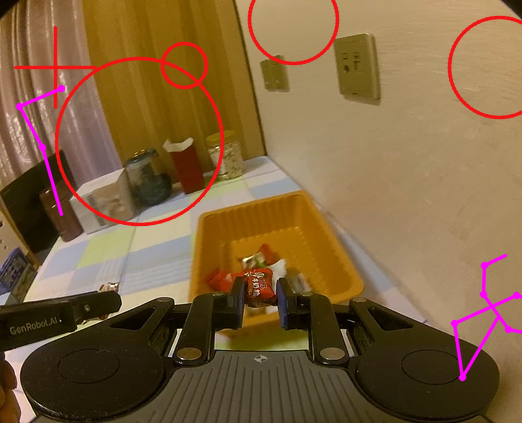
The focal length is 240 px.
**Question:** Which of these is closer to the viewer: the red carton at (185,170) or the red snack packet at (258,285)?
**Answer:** red snack packet

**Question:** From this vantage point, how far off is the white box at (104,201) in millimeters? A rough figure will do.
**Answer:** 620

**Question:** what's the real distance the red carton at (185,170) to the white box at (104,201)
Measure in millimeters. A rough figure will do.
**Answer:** 268

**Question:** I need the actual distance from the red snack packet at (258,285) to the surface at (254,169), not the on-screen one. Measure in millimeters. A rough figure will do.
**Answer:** 673

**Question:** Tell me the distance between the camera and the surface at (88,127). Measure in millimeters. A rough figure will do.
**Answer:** 1251

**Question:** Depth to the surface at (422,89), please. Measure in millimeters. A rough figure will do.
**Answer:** 169

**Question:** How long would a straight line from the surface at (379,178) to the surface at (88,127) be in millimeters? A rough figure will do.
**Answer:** 1729

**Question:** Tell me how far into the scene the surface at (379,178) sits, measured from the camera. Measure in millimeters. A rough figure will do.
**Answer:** 297

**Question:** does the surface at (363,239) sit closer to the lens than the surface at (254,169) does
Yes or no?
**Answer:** yes

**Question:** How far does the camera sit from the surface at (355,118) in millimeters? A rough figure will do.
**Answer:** 299

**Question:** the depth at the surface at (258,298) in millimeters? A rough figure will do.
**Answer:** 124

